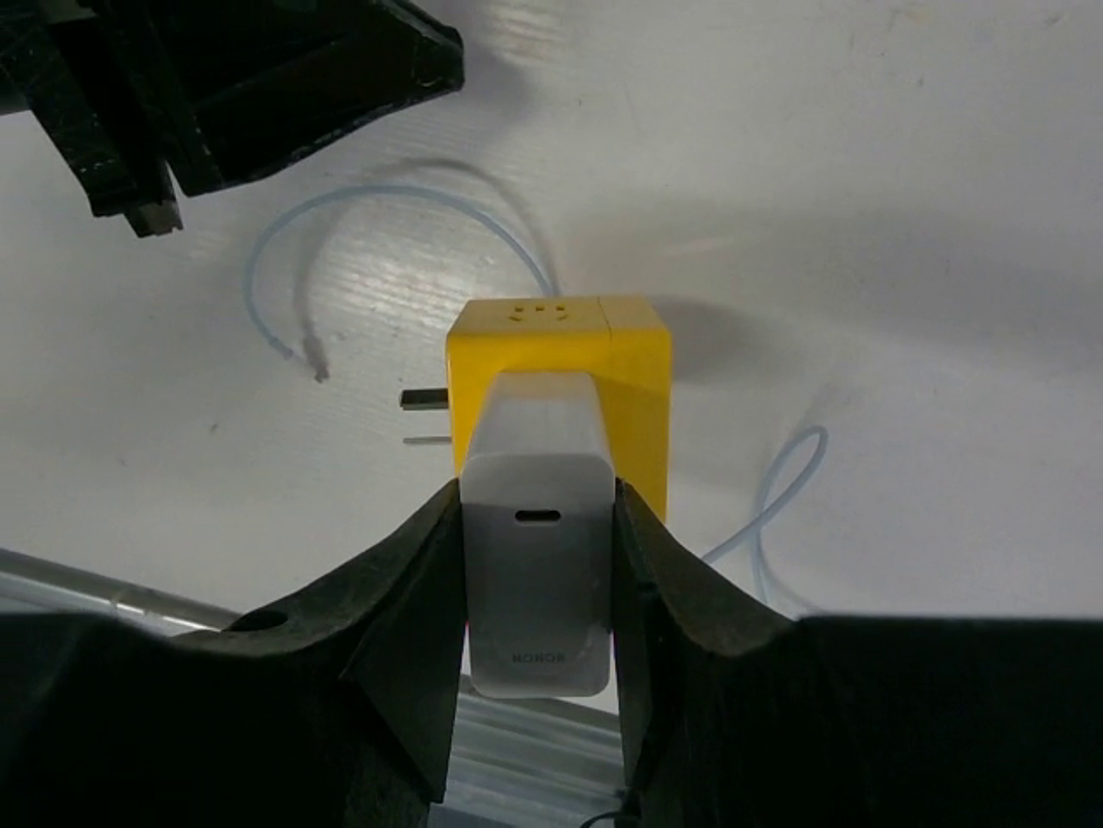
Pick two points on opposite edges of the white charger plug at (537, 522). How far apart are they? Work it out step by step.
Actual size ≈ 7.2 cm
Opposite edges: (537, 373), (537, 696)
Size in the image = 696 - 373 = 323 px
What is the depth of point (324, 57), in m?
0.176
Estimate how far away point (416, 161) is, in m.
0.263
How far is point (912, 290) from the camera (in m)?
0.259
